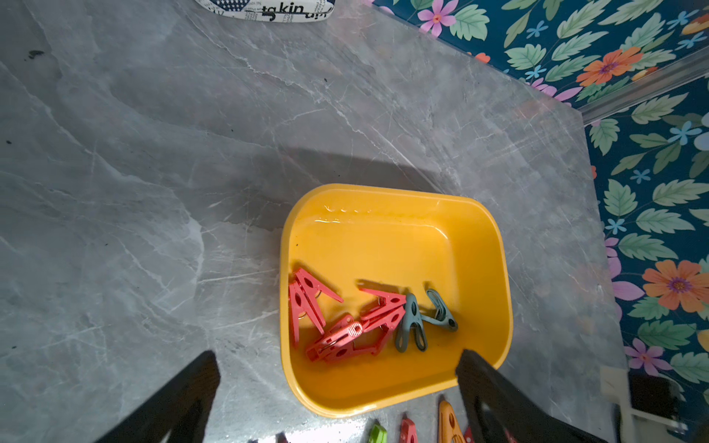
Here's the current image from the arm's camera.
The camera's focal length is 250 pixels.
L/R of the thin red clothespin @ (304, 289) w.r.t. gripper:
left
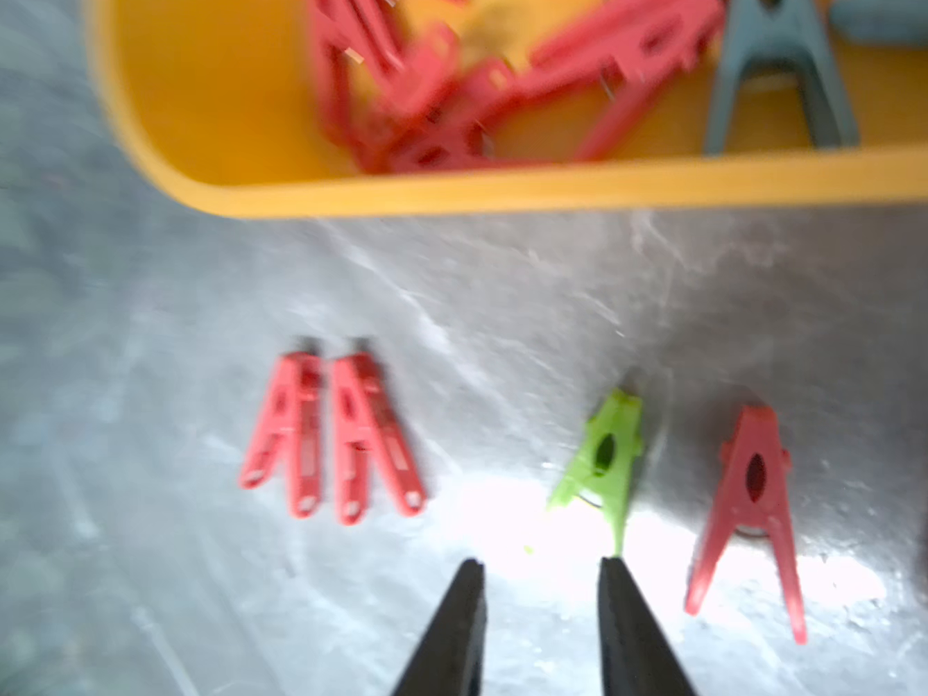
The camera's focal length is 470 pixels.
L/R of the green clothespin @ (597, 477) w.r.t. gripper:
right
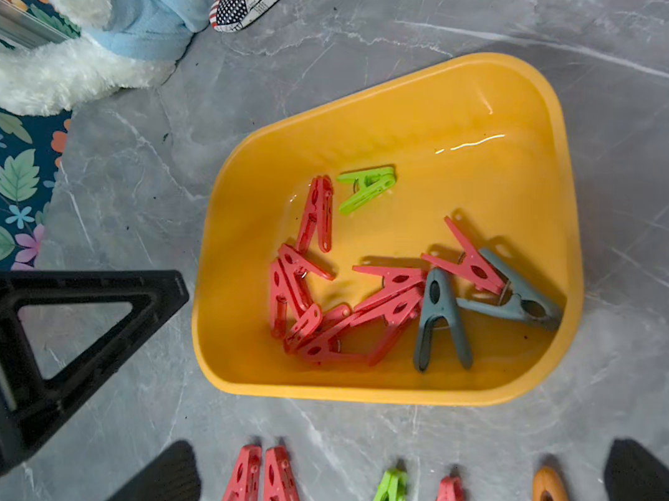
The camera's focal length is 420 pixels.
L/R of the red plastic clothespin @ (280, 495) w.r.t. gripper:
left
